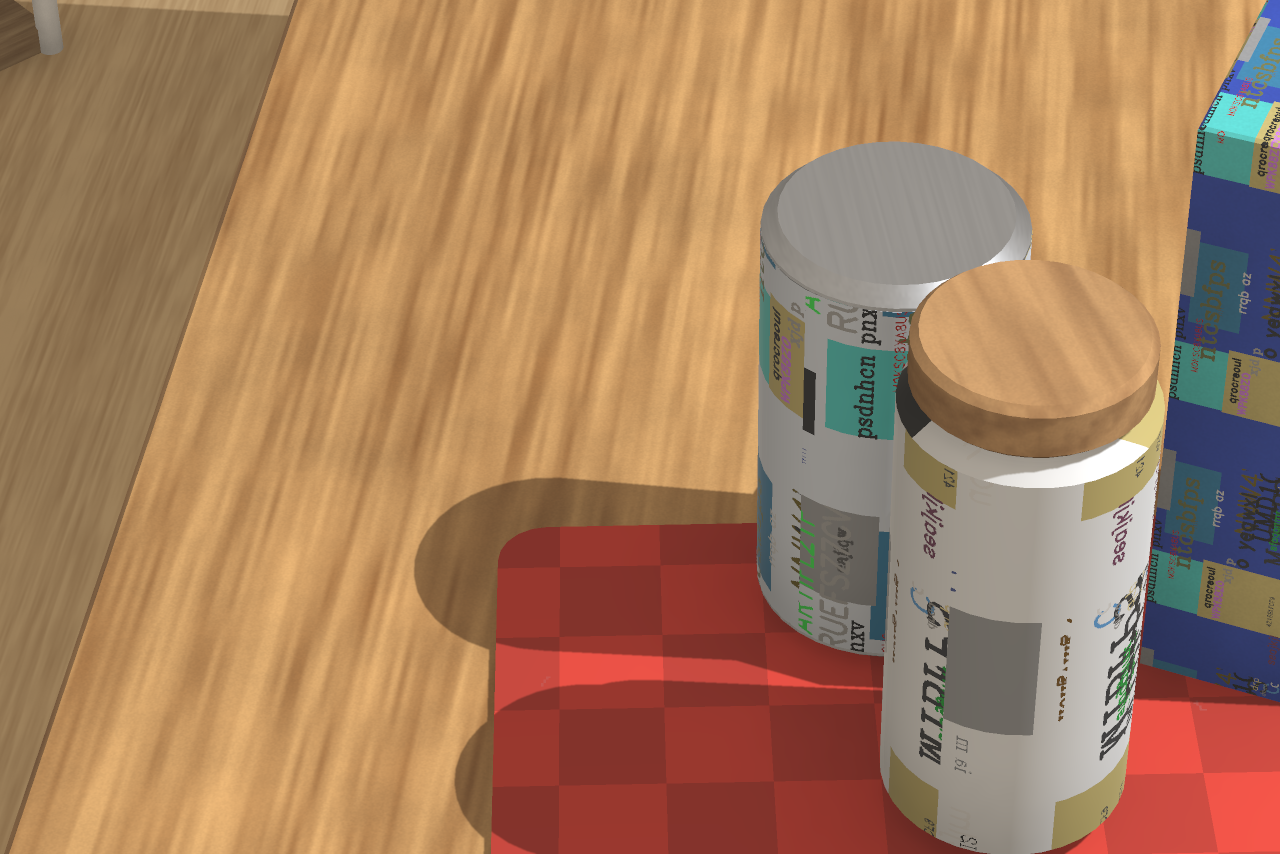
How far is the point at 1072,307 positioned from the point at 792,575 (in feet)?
0.467

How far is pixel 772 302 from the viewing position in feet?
2.831

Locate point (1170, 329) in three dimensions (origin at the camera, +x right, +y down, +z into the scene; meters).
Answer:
(0.153, -0.028, 1.023)

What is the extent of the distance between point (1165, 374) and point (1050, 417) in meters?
0.245

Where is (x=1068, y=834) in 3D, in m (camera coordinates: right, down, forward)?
(0.103, 0.098, 0.857)

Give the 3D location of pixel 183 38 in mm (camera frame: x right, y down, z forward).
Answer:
(-300, -256, 2335)

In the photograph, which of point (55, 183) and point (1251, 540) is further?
point (55, 183)

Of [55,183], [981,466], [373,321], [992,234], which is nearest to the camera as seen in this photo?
[981,466]

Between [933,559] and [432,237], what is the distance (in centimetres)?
29.8

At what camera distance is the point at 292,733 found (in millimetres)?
903

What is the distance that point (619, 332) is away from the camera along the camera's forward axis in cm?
102.6

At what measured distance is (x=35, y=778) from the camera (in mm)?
893

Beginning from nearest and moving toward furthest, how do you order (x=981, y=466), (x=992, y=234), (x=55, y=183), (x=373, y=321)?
1. (x=981, y=466)
2. (x=992, y=234)
3. (x=373, y=321)
4. (x=55, y=183)

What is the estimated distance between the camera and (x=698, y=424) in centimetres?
99.4

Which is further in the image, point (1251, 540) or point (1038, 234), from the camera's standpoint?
point (1038, 234)

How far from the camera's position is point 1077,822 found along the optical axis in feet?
2.808

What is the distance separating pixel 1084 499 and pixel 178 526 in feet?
0.942

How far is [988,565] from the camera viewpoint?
0.798 metres

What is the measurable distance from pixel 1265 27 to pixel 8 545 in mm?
1238

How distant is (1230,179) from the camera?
81.0 centimetres

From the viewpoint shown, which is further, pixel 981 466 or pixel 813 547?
pixel 813 547

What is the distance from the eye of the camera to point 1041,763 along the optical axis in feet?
2.746

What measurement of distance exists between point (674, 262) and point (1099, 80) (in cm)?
16.3
